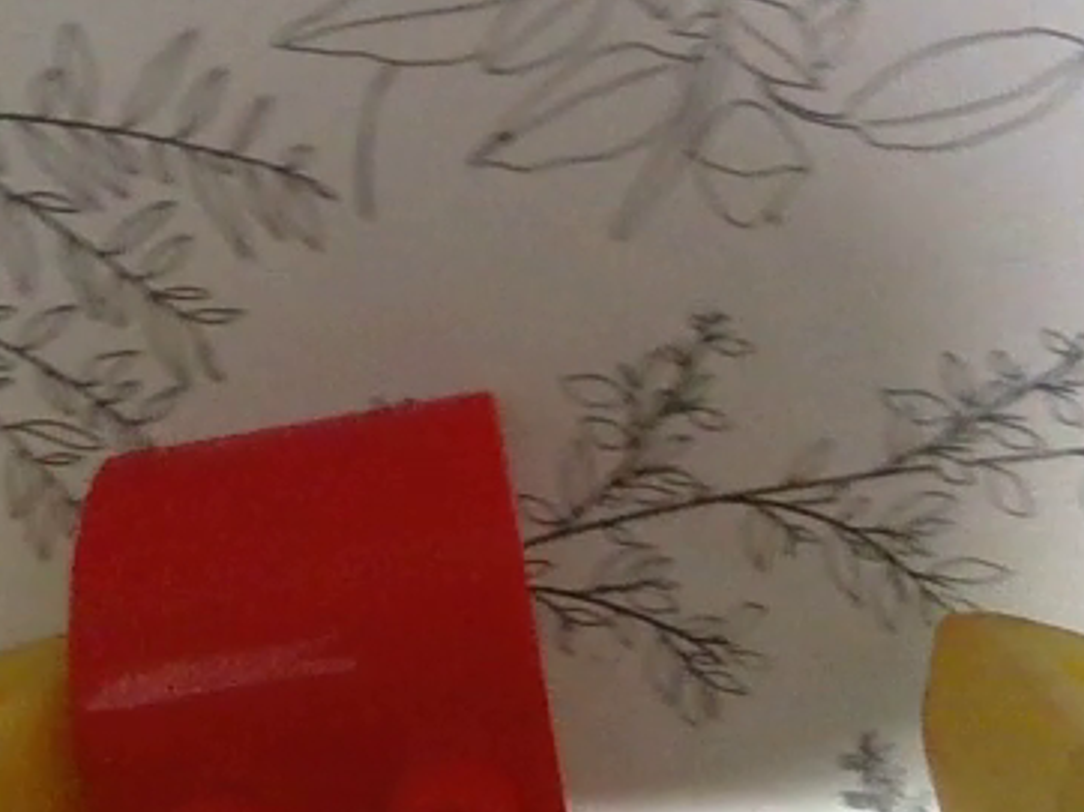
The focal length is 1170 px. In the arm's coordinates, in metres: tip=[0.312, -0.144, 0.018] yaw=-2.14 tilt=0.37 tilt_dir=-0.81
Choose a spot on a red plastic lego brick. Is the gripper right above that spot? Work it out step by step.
Red plastic lego brick: at (315, 756)
Going straight down, the gripper lands at: (532, 683)
Gap right in the image ≈ -0.016 m
Gap up in the image ≈ 0.004 m
Image right, in the arm's axes = (cos(yaw), sin(yaw)) = (cos(-2.14), sin(-2.14)) = (-0.539, -0.842)
Image up, in the arm's axes = (-sin(yaw), cos(yaw)) = (0.842, -0.539)
Move = gap right × image right + gap up × image up = -0.016 × (-0.539, -0.842) + 0.004 × (0.842, -0.539) = (0.012, 0.011) m
Goal = tip + move = (0.312, -0.144) + (0.012, 0.011) = (0.324, -0.133) m
Length of the move = √(0.012² + 0.011²) = 0.016 m
Lined up (within 0.02 m)? 0.016 < 0.02, so yes
